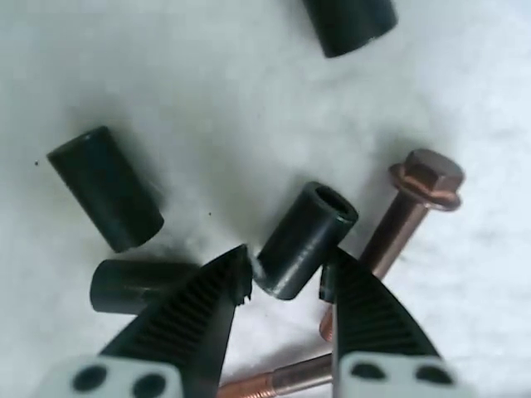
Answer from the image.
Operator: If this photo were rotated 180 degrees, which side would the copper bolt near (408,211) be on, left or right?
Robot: left
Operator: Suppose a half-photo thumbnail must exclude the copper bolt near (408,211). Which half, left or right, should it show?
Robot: left
